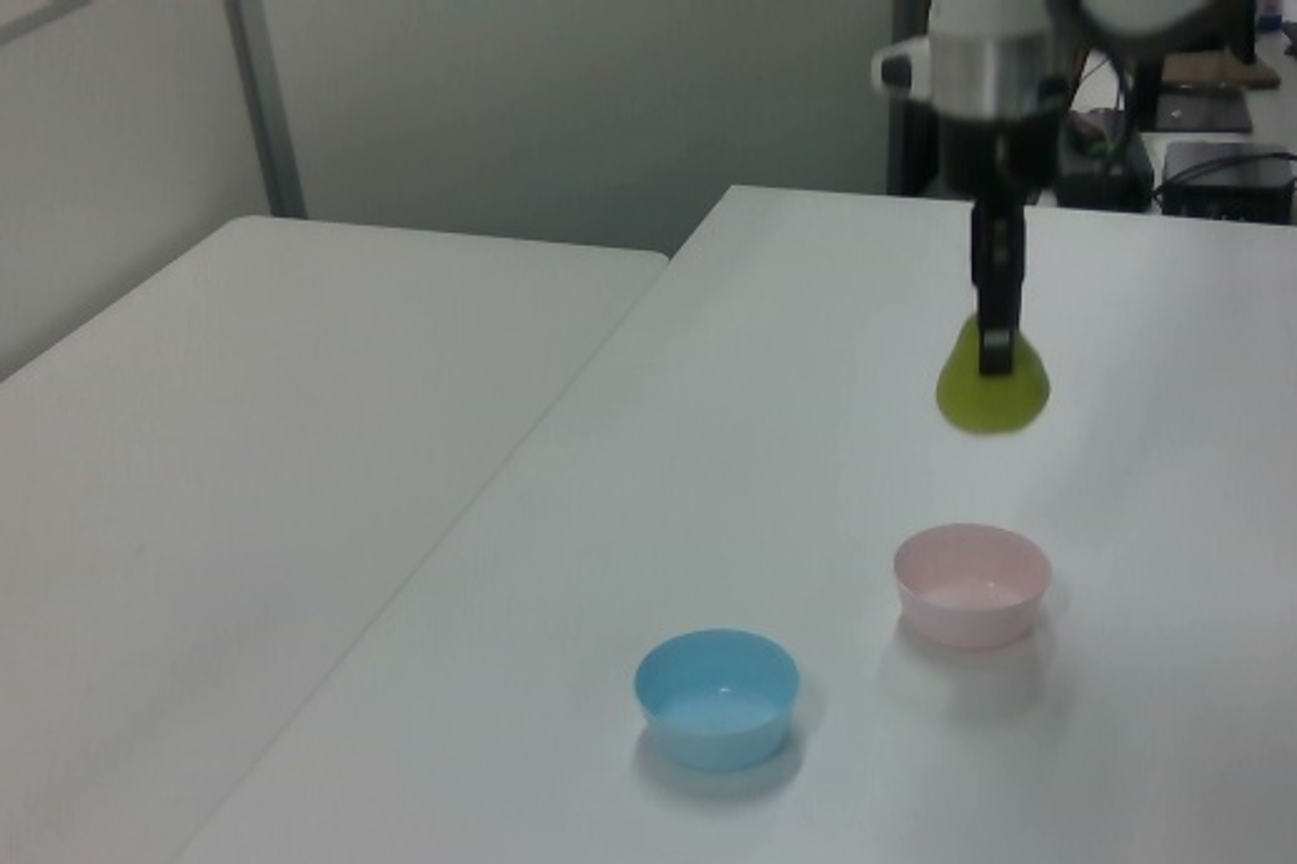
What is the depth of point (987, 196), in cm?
96.3
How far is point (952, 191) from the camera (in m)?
0.98
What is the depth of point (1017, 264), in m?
0.96
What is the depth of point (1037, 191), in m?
0.96
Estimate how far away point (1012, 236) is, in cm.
97.1
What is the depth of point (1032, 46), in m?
0.91
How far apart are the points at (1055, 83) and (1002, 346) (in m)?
0.17
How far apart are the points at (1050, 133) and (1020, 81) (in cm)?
5.0
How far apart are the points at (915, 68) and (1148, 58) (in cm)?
17.9
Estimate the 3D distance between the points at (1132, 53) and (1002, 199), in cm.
15.3
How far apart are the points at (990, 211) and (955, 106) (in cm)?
7.0
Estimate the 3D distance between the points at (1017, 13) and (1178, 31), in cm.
12.3
